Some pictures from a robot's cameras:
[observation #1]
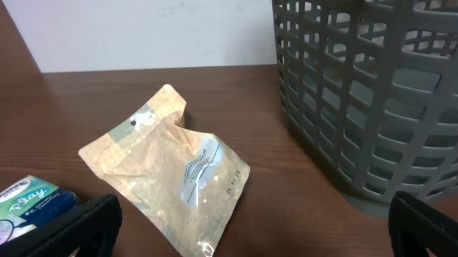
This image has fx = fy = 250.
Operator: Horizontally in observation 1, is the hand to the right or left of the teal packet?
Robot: right
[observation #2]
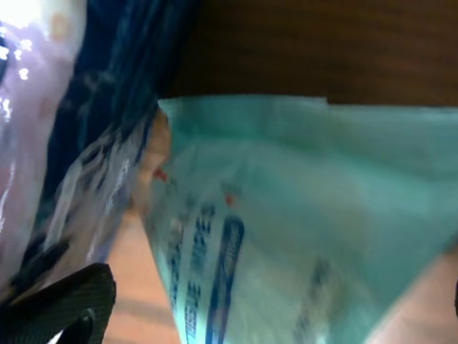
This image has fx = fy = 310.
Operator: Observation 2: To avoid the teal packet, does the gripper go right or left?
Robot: left
